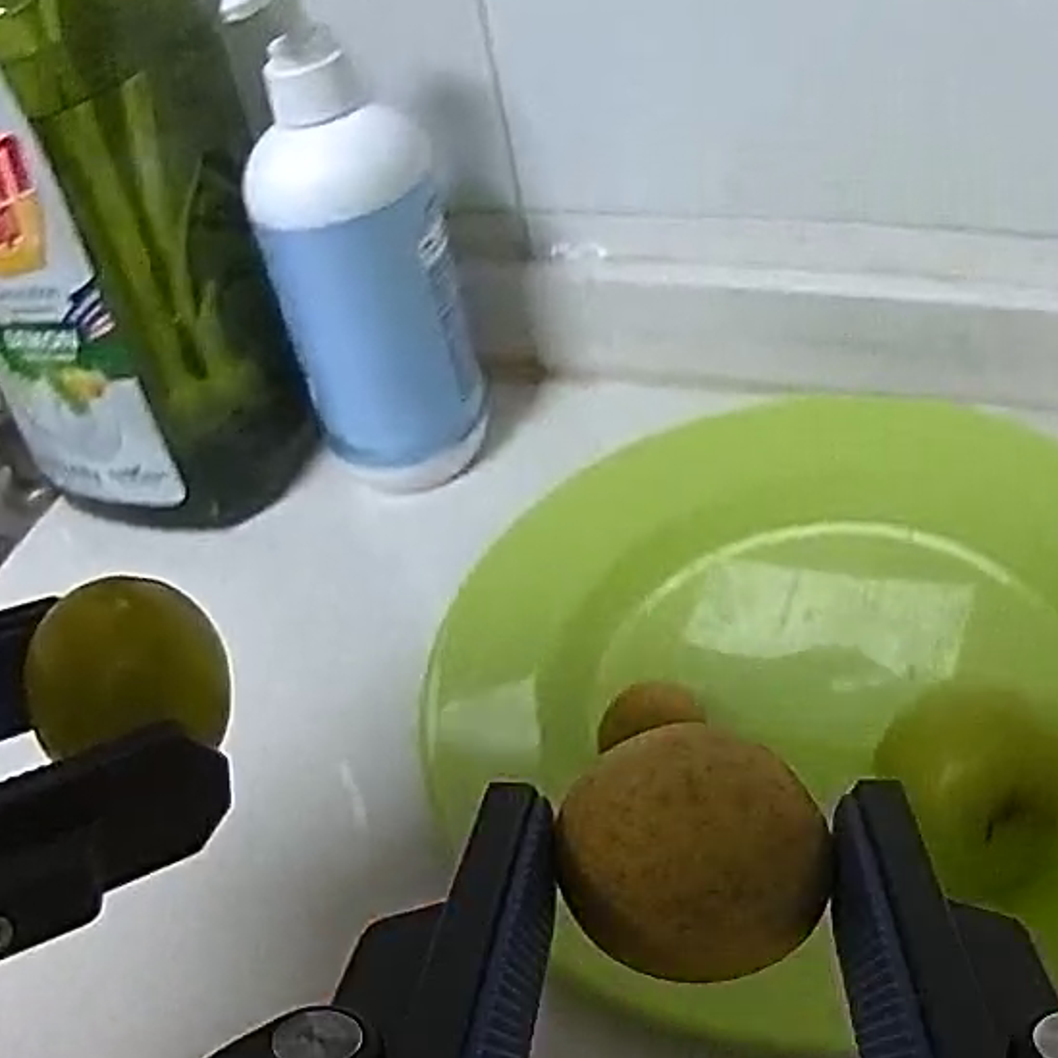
In a list sorted by increasing x-coordinate, would an object exactly at the image centre come after or before the white pump bottle @ 367,247? -> after
Splitting the image down the middle, would the right piece hold more or less of the brownish-yellow fruit @ 694,852 than the left piece? -> more
In standard pixel coordinates, does the green dish soap bottle @ 95,211 have a smaller x-coordinate than the green apple? -> yes
Would the green fruit @ 126,669 need a longer hook than the green apple to pull it in to the camera? -> no
Stretching a string straight from the camera to each, which of the green fruit @ 126,669 or the green dish soap bottle @ 95,211 needs more string? -> the green dish soap bottle
Does the green apple come before or after the image centre in a left-to-right scan? -> after
